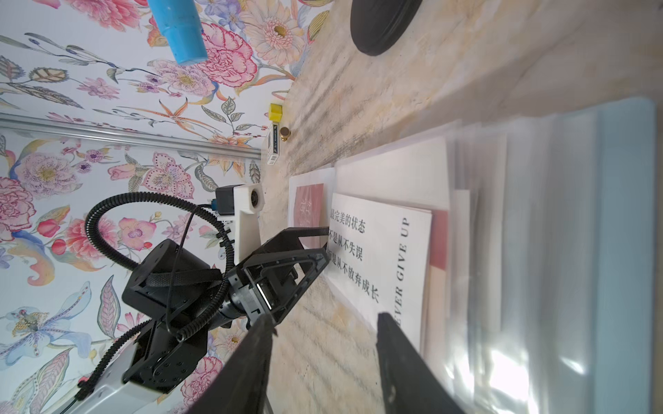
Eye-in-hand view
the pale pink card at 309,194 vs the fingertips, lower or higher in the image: higher
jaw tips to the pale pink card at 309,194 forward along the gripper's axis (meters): 0.30
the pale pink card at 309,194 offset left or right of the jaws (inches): 1 to the left
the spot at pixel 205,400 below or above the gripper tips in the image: below
